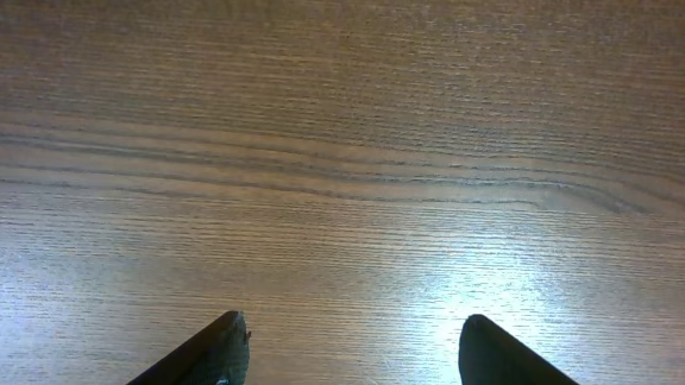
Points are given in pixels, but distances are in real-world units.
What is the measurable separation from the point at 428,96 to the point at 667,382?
0.252 m

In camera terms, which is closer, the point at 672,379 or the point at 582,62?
the point at 582,62

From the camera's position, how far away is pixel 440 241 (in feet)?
0.711

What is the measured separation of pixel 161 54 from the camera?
189 millimetres

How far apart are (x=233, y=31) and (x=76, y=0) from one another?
0.073 m

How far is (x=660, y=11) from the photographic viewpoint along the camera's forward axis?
0.600 feet

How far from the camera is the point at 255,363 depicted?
9.48 inches

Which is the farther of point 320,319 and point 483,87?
point 320,319

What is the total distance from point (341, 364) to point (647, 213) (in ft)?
0.658

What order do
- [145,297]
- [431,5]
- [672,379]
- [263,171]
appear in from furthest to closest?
[672,379], [145,297], [263,171], [431,5]

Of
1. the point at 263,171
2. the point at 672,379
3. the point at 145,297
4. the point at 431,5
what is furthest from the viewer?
the point at 672,379

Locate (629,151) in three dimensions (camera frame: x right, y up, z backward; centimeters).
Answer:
(15.5, 2.2, -20.2)

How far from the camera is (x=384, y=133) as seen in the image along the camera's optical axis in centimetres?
19.9

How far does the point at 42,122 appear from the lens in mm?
198

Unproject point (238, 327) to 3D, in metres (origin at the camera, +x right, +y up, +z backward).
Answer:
(-0.024, -0.031, -0.089)

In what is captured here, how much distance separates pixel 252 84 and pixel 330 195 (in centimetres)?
6.9

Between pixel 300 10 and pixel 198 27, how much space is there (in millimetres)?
50

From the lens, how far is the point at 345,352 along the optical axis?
9.40 inches

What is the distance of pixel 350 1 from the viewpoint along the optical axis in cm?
18.2

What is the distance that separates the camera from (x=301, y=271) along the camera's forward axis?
22.2 cm

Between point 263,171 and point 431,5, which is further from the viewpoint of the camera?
point 263,171

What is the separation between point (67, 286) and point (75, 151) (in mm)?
82

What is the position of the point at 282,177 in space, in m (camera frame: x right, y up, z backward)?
(-0.032, 0.008, -0.206)
